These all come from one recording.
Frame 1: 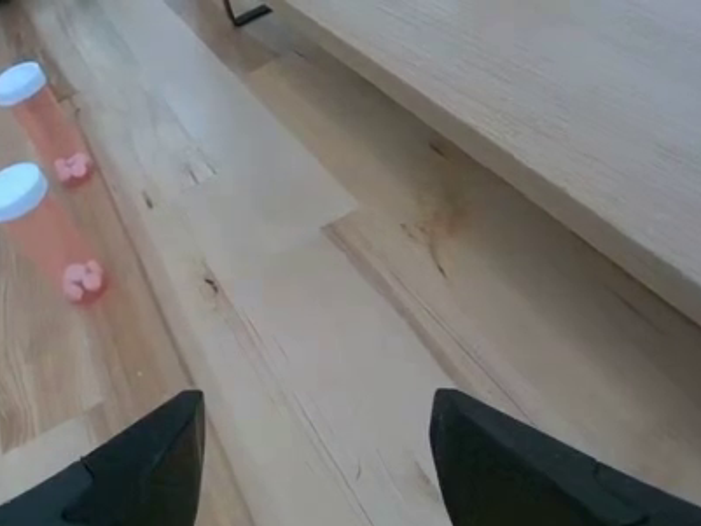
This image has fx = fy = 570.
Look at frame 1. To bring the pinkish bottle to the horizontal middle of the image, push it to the right.
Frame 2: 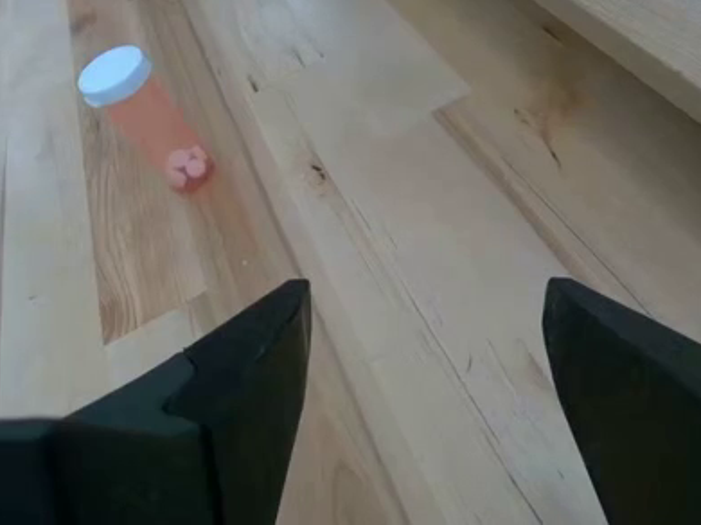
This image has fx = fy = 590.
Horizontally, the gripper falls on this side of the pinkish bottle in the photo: right
